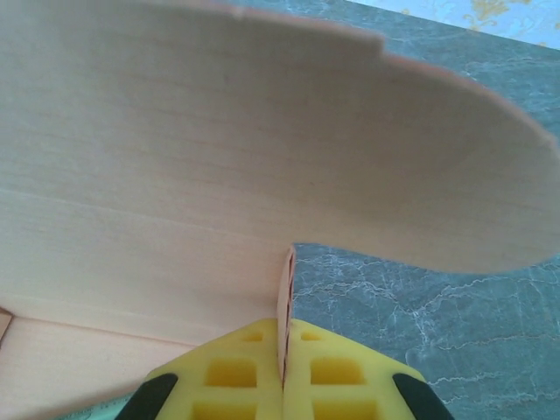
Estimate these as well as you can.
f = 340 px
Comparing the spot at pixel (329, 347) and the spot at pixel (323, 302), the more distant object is the spot at pixel (323, 302).
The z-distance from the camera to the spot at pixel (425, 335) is 20.4 cm.
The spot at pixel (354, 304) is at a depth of 20.8 cm.
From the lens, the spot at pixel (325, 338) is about 7.8 cm away.
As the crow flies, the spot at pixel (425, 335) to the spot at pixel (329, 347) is 15.8 cm.
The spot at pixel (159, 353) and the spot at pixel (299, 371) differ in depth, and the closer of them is the spot at pixel (299, 371).
